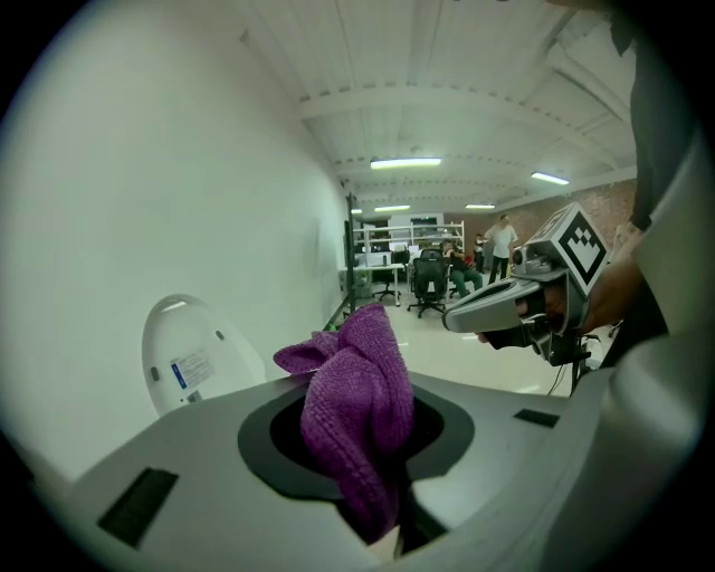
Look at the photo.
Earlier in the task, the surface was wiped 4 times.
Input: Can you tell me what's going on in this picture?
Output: A gripper holds a purple cloth near a white wall, with a second hand-held gripper on the right and people in an office-like room behind.
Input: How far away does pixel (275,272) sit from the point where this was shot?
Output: ~1116 mm
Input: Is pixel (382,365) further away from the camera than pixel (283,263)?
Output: No
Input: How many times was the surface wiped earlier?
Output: It was wiped 4 times.
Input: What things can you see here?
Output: I can see a purple cloth, a white oval lid-like object, a gripper with a black-and-white marker, office chairs, desks, shelves, people and ceiling lights.
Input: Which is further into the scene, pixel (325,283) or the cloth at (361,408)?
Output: Pixel (325,283)
